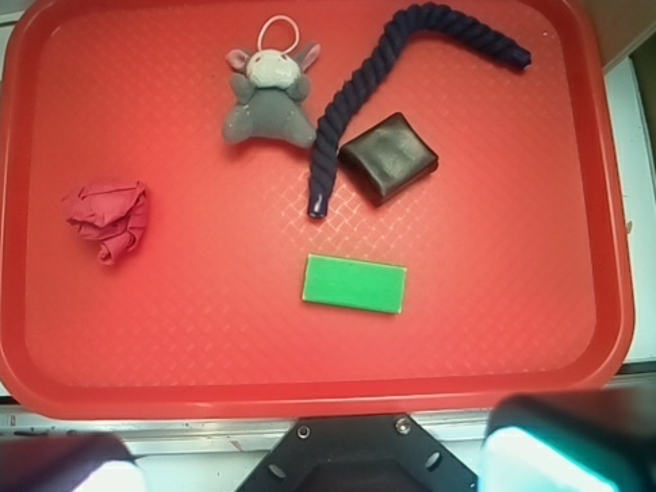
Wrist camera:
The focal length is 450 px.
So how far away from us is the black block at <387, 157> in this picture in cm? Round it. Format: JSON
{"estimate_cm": 30}
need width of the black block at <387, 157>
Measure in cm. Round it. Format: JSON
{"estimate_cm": 5}
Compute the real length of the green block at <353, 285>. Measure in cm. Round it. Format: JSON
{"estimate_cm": 7}
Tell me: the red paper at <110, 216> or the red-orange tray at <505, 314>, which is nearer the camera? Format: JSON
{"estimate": "red paper"}
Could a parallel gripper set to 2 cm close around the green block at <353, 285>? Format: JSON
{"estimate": false}
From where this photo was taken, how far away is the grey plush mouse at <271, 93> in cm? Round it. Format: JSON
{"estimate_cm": 30}
